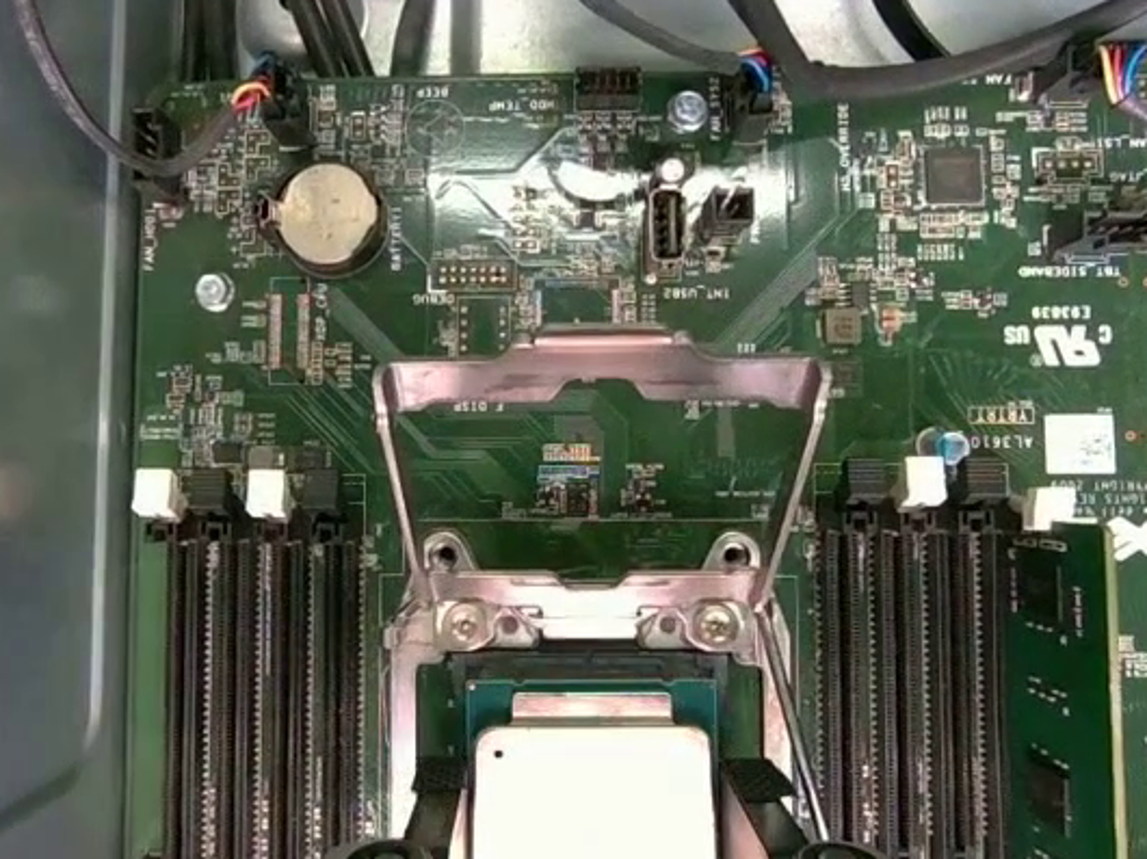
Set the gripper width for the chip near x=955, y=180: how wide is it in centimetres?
1.1 centimeters.

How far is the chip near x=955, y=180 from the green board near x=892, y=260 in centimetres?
2.0 centimeters.

